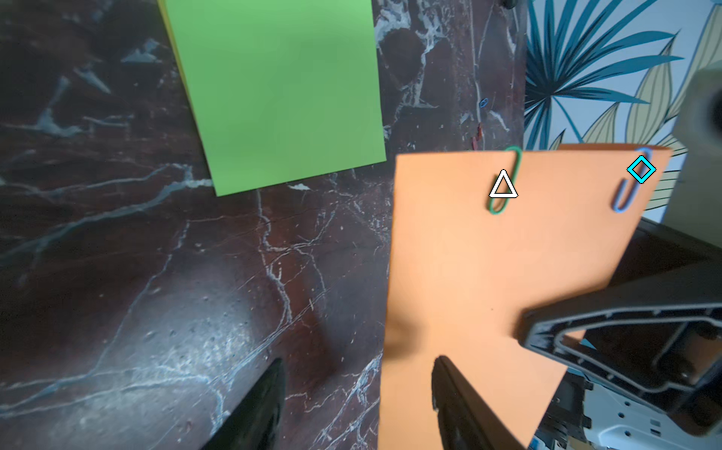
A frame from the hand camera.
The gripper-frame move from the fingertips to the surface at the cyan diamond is 9.8 cm right, 6.4 cm up and 2.4 cm forward.
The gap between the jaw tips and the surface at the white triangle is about 8.0 cm.
